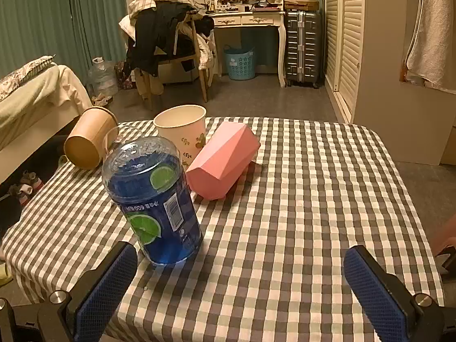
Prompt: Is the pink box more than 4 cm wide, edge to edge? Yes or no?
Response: yes

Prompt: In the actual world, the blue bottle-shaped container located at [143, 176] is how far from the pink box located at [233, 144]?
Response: 14.6 cm

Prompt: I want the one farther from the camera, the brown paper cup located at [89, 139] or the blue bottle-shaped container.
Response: the brown paper cup

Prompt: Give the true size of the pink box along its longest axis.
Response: 10.8 cm

